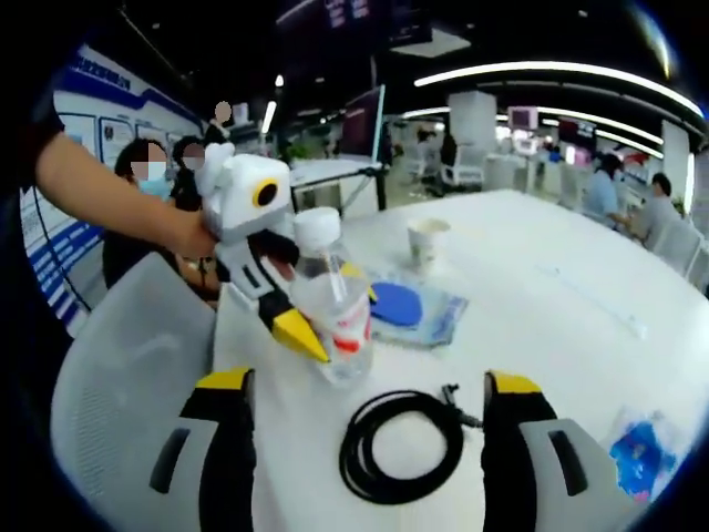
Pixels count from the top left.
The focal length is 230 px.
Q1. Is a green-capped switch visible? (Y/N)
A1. N

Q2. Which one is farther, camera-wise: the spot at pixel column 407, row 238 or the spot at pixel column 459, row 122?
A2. spot at pixel column 459, row 122

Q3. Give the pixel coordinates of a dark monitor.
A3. column 360, row 122

